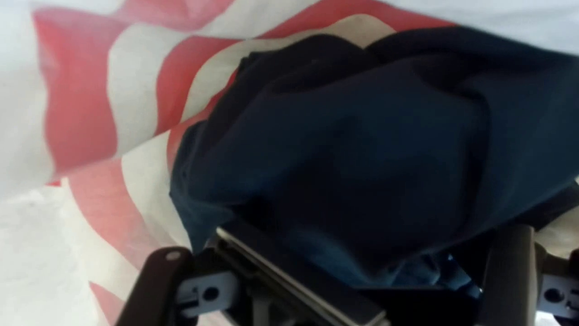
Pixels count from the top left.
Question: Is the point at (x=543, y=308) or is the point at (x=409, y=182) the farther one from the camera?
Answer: the point at (x=409, y=182)

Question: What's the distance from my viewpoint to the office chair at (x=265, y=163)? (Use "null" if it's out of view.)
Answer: null

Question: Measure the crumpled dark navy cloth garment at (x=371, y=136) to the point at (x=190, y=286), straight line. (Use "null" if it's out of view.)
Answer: 73mm

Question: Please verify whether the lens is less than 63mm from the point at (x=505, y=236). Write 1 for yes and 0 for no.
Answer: 0

